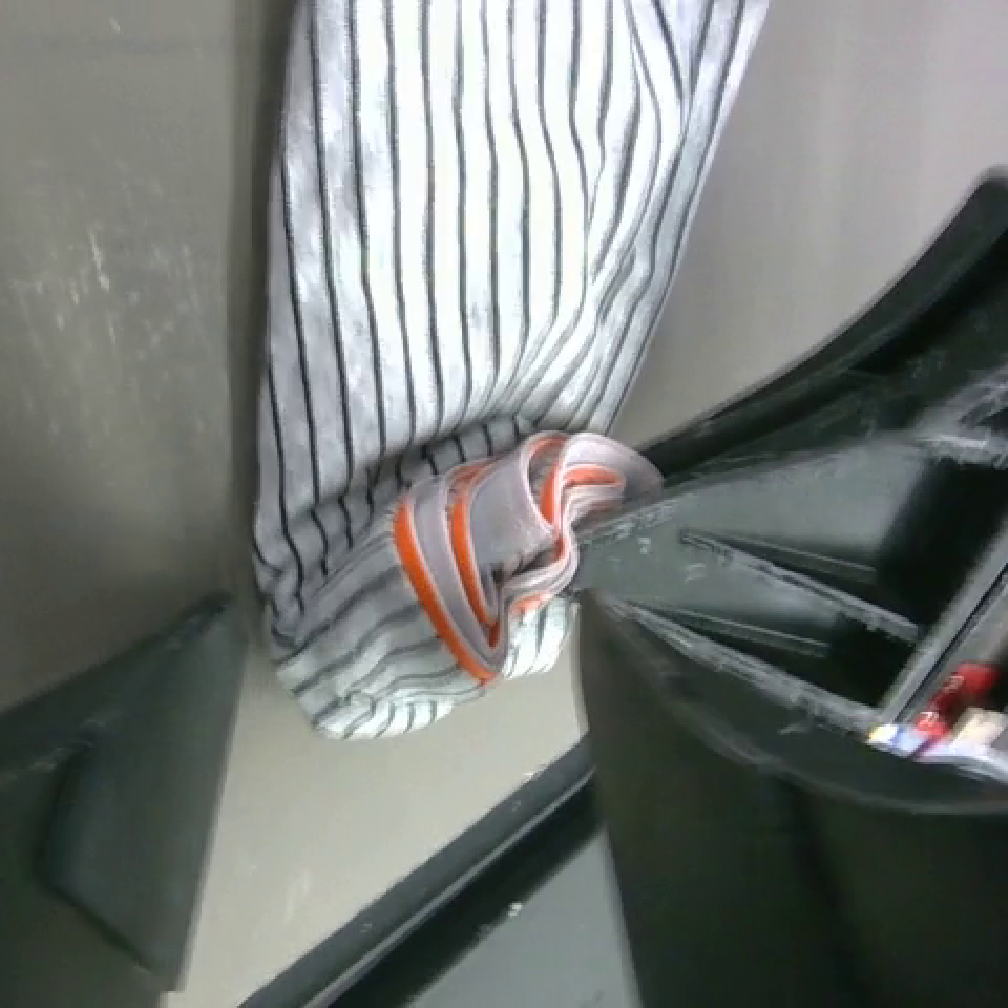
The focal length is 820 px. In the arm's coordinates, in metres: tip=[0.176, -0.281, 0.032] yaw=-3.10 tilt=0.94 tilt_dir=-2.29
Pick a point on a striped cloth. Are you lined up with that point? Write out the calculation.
Striped cloth: pixel (492, 162)
Going straight down, the gripper lands at: (402, 610)
Error right in the picture ≈ 0.021 m
Error up in the picture ≈ 0.078 m
Picture right, in the arm's axes = (cos(yaw), sin(yaw)) = (cos(-3.10), sin(-3.10)) = (-0.999, -0.042)
Picture up, in the arm's axes = (-sin(yaw), cos(yaw)) = (0.042, -0.999)
Move = error right · picture right + error up · picture up = 0.021 · (-0.999, -0.042) + 0.078 · (0.042, -0.999) = (-0.018, -0.079) m
Goal = tip + move = (0.176, -0.281) + (-0.018, -0.079) = (0.158, -0.360) m
Length of the move = √((-0.018)² + (-0.079)²) = 0.081 m
Lined up (within 0.02 m)? 0.081 ≥ 0.02, so no
